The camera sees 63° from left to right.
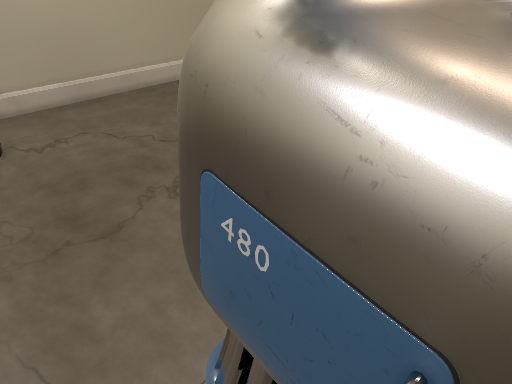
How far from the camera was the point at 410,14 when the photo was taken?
0.206 meters

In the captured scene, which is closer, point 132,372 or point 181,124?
point 181,124

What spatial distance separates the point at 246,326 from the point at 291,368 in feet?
0.148

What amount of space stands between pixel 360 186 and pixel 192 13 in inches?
84.10

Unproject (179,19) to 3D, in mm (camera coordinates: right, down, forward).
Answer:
(-377, -849, 2056)

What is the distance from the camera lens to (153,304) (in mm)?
1063

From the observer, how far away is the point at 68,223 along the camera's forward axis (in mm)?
1272

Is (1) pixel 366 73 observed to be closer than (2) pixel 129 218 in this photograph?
Yes

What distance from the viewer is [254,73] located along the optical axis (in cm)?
21.8

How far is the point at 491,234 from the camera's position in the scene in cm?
14.5

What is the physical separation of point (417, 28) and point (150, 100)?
75.64 inches

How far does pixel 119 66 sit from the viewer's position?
6.477ft

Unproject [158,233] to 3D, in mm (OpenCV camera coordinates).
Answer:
(-297, 126, 1271)

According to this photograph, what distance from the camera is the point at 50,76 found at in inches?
70.52

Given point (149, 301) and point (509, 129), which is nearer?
point (509, 129)

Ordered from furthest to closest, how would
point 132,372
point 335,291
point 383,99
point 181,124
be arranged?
point 132,372
point 181,124
point 335,291
point 383,99

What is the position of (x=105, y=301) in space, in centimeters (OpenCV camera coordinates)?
(-38.1, 27.7, 105.8)

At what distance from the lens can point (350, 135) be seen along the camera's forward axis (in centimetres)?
18.0

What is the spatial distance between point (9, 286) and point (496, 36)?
119.3 cm

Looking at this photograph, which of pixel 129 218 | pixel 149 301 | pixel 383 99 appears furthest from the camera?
pixel 129 218

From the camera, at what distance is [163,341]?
3.223 ft

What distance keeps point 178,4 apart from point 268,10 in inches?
78.40

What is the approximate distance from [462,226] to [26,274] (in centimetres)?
119.0
